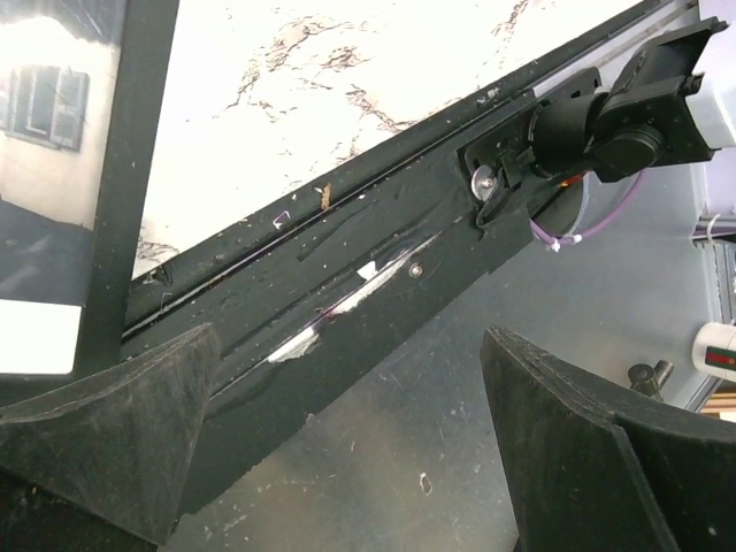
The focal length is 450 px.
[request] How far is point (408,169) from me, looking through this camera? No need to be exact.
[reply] 14 inches.
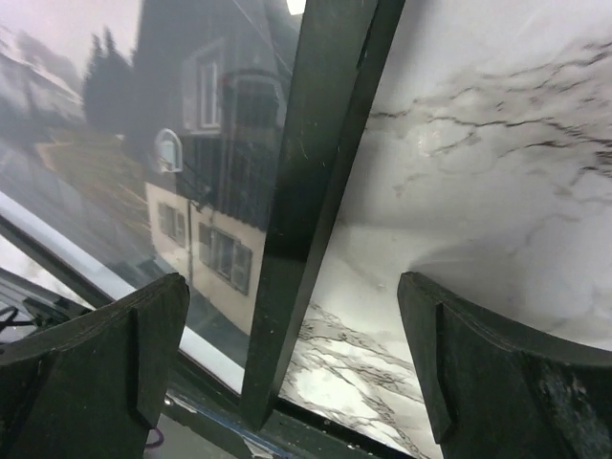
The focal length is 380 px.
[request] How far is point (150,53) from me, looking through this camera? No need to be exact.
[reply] 6 inches.
